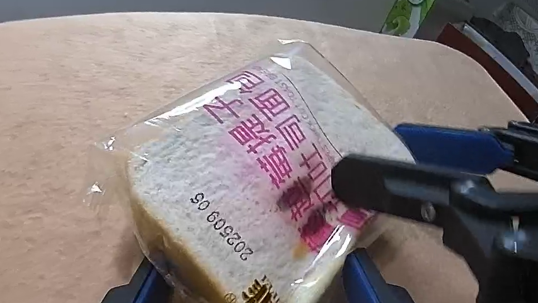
The bread slice @ (234, 206) is approximately 7.8 cm in width.
